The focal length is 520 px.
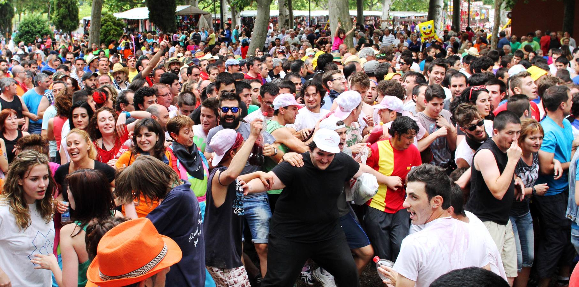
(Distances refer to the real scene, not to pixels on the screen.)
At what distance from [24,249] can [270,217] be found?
7.17 feet

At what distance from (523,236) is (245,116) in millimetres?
3516

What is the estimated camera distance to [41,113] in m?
8.79

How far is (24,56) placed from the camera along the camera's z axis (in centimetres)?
2025

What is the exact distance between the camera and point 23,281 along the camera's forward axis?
146 inches

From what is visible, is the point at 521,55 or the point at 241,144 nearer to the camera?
the point at 241,144

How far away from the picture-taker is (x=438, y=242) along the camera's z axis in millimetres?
2973

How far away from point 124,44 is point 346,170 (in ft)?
73.2

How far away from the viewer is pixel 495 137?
455 cm

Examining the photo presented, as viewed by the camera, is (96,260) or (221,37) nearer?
(96,260)

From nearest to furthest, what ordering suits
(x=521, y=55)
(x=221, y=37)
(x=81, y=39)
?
(x=521, y=55) → (x=221, y=37) → (x=81, y=39)

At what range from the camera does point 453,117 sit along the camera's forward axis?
18.2ft

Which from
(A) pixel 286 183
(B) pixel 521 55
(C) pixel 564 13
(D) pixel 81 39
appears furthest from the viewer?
(D) pixel 81 39

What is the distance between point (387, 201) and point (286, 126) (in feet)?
4.98

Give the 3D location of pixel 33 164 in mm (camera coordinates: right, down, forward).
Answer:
(-1893, 157, 3830)

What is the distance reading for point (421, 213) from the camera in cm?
317

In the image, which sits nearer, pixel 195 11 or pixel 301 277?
pixel 301 277

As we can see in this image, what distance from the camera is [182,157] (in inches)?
193

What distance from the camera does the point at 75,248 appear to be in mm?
3344

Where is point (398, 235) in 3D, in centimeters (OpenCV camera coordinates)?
(105, 89, 499)

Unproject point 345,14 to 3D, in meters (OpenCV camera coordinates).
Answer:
(1.98, -4.55, 18.23)

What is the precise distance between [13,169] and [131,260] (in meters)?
1.78

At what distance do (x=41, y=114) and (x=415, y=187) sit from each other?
7.60 meters
